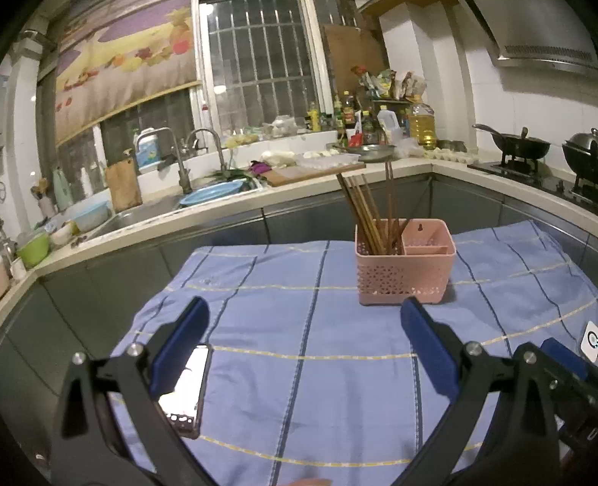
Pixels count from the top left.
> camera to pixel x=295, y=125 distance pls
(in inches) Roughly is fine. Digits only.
47
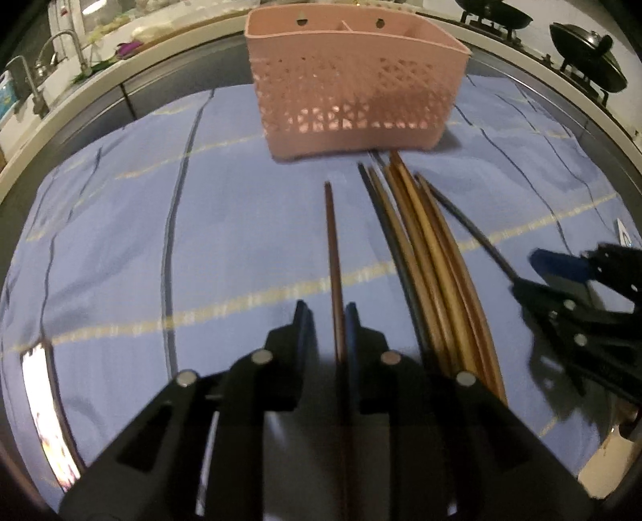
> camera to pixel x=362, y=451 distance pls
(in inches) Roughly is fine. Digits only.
4
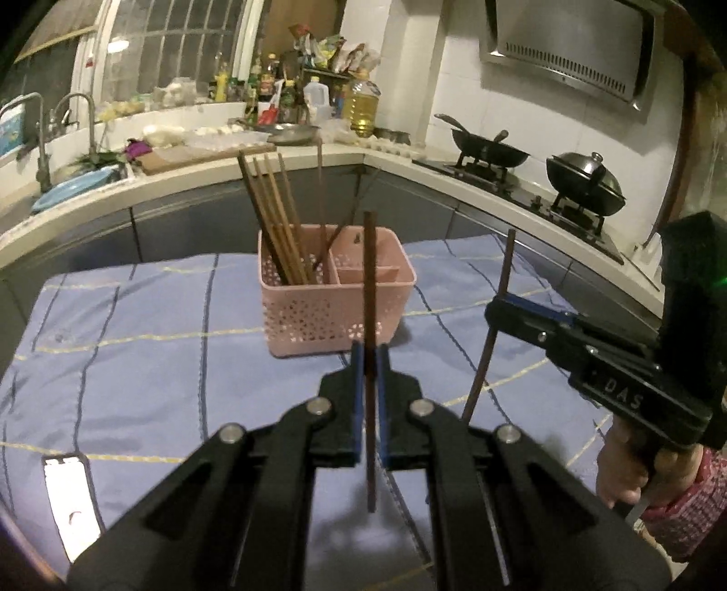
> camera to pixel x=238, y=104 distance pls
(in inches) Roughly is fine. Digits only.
35
